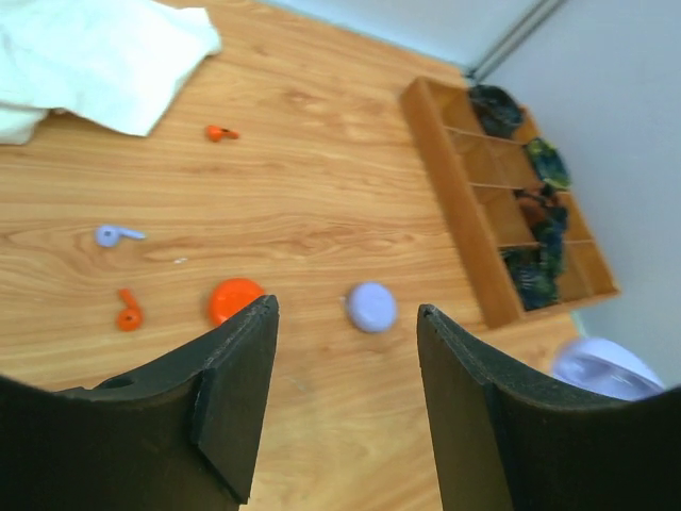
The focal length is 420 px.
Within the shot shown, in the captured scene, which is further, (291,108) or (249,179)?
(291,108)

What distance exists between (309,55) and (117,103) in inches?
10.72

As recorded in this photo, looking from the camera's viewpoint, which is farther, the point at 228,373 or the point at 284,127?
the point at 284,127

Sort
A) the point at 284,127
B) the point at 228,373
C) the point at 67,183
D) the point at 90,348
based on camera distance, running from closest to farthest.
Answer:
the point at 228,373, the point at 90,348, the point at 67,183, the point at 284,127

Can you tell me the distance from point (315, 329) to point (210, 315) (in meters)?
0.096

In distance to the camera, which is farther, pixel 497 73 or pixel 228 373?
pixel 497 73

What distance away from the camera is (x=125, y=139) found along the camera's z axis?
0.350 m

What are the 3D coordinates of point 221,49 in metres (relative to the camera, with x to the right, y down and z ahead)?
(-0.138, -0.231, 0.455)

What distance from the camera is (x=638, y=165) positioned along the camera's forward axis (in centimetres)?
60.3

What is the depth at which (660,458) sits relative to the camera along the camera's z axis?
0.038m

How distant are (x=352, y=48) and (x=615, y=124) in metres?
0.414

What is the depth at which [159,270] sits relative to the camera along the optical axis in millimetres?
320

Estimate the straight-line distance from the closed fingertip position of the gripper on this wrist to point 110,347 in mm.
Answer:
213

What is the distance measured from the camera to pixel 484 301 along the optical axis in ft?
1.627

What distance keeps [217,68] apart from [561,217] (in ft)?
1.545

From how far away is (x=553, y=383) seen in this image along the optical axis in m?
0.079

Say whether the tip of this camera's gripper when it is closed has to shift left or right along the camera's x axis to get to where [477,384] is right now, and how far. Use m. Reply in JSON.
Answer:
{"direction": "right", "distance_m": 0.026}

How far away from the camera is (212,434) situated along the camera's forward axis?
8.3cm

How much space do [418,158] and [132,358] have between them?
42.5 cm

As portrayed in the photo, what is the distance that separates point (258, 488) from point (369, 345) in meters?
0.155

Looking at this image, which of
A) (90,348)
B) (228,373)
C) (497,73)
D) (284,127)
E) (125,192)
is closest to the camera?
(228,373)

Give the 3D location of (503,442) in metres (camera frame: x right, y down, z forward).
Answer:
(0.025, 0.029, 0.066)

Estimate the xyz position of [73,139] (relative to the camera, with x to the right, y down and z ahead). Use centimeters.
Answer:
(-21.8, -9.5, 32.7)

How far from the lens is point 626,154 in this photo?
0.615 m

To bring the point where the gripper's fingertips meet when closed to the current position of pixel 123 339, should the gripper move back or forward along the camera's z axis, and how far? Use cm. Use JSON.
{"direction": "forward", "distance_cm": 13.9}

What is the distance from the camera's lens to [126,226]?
32.1cm

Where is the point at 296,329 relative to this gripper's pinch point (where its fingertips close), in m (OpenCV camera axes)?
(-0.043, 0.042, 0.212)
